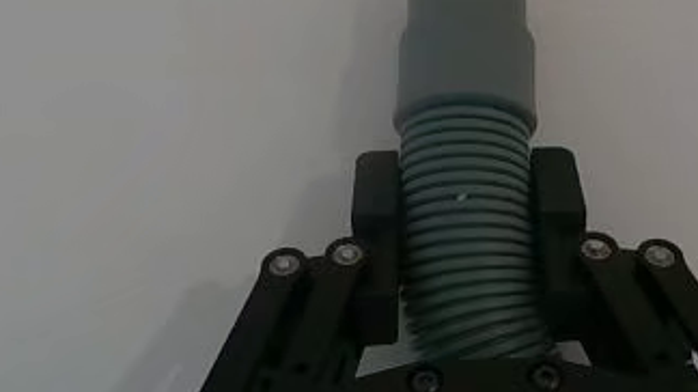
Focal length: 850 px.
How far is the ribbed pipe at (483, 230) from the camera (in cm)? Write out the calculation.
Actual size ≈ 2.3 cm
Edge pixels: (405, 237), (528, 226)
Size in pixels = √((528 − 405)² + (237 − 226)²) = 123 px
Distance = focal length × actual size / size in pixels = 850 × 2.3 / 123 = 15.9 cm
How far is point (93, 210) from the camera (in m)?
0.185
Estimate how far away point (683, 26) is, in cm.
19.0
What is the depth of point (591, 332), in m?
0.146
